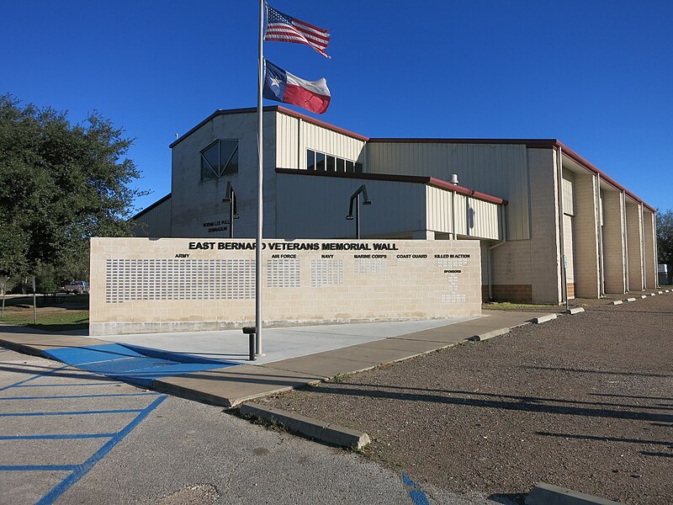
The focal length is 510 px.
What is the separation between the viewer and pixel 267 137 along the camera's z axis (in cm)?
2602

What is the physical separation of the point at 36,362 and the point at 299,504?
951 centimetres

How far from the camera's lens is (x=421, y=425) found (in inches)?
226

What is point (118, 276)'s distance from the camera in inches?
576

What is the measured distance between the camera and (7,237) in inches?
824

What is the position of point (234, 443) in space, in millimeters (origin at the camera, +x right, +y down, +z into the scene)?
(-1084, 2021, 5363)

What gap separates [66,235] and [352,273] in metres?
15.5

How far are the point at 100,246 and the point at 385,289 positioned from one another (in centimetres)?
873

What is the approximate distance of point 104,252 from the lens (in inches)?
574

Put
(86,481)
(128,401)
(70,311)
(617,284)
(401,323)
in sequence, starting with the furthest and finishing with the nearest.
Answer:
1. (617,284)
2. (70,311)
3. (401,323)
4. (128,401)
5. (86,481)

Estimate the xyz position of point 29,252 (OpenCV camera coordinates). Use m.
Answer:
(-14.83, 0.02, 24.38)

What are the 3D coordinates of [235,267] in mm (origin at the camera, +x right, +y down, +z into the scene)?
(-3073, 450, 15453)

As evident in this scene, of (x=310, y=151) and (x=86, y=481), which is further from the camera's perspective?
(x=310, y=151)

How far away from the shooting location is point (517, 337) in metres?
12.8

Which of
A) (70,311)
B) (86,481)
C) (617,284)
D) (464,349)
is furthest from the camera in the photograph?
(617,284)

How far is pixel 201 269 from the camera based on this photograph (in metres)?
15.2

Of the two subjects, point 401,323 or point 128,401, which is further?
point 401,323

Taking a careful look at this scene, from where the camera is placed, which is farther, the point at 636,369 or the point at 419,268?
the point at 419,268

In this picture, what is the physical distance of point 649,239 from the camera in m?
50.3

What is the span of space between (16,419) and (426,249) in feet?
42.5

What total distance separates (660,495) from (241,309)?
1280 cm

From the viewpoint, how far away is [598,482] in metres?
4.03

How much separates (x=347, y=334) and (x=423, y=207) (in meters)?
8.15
